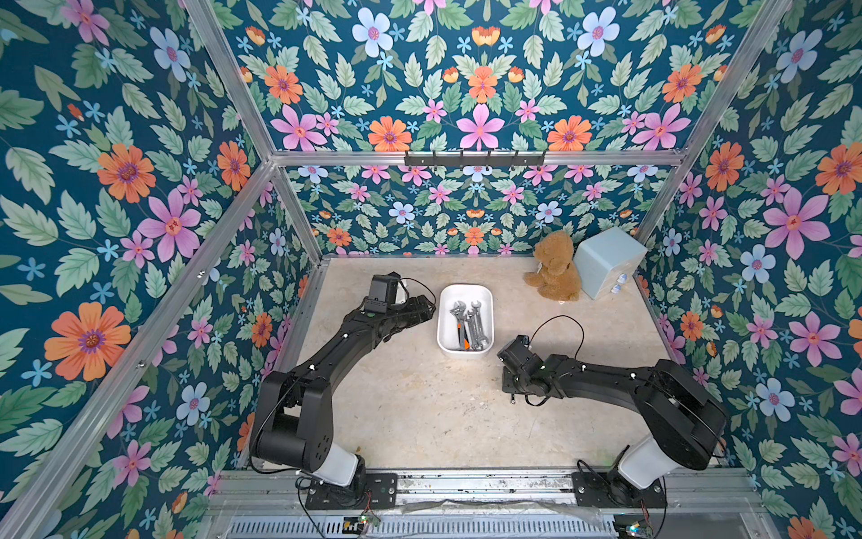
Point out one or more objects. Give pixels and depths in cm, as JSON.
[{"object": "large silver open-end wrench", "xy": [481, 341], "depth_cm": 98.6}, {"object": "white plastic storage box", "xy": [447, 322], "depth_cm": 104.3}, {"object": "orange-handled adjustable wrench", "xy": [458, 309], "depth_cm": 106.1}, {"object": "brown teddy bear", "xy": [556, 277], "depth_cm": 103.7}, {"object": "black hook rail", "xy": [460, 160], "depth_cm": 94.0}]
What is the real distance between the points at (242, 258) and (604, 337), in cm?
106.4
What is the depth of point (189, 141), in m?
0.70
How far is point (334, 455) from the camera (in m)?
0.56
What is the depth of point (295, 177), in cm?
101.1
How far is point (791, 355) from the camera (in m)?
0.68
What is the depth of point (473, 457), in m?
0.80
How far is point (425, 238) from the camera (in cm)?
120.2
